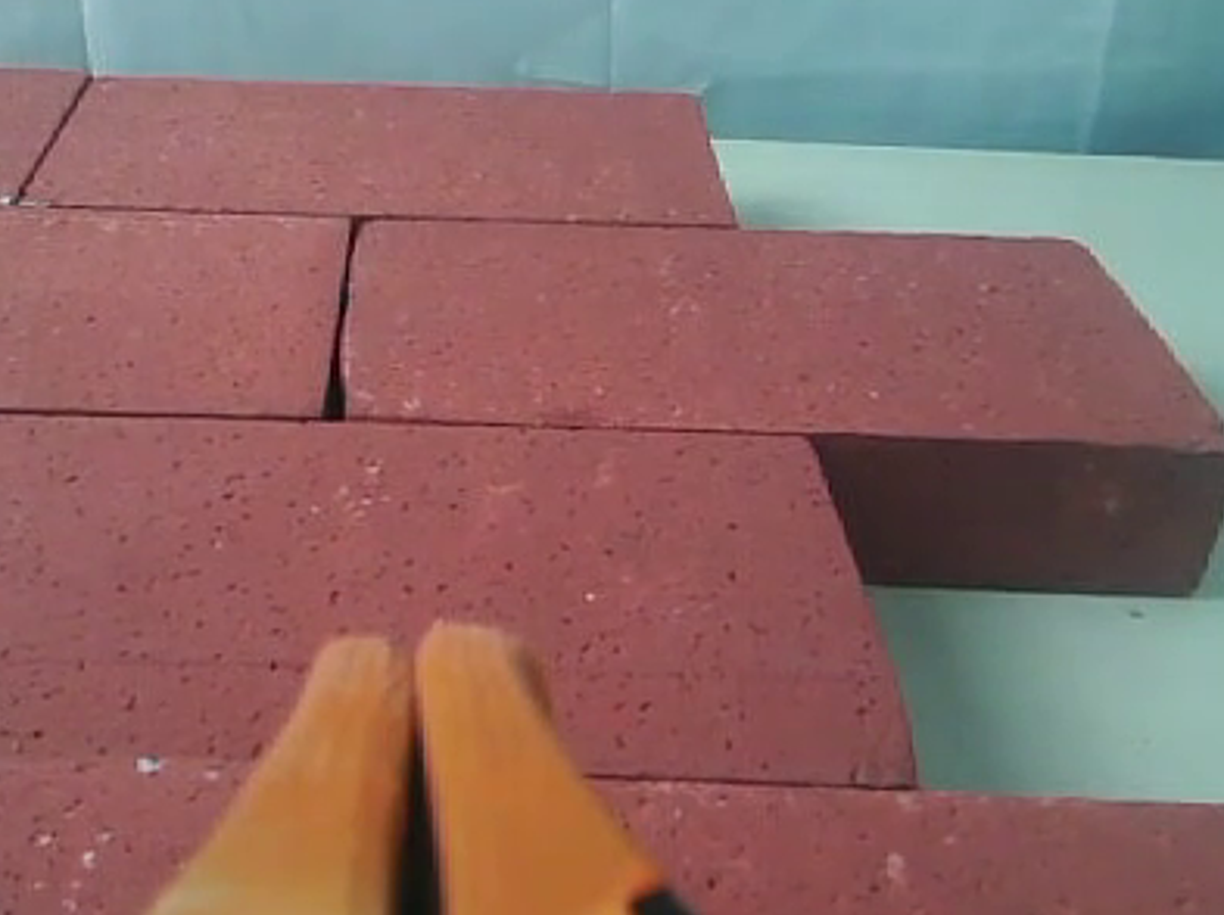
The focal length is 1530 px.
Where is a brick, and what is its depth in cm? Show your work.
Location: (1010, 434)
Edge pixels: (348, 387), (1219, 422)
Size in the image = √((1219 − 348)² + (422 − 387)²) = 872 px
True size ≈ 23.0 cm
Depth = focal length × true size / size in the image = 1530 × 23.0 / 872 = 40.4 cm
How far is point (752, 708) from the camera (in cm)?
31.5
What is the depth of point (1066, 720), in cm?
38.2
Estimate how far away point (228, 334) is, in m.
0.436
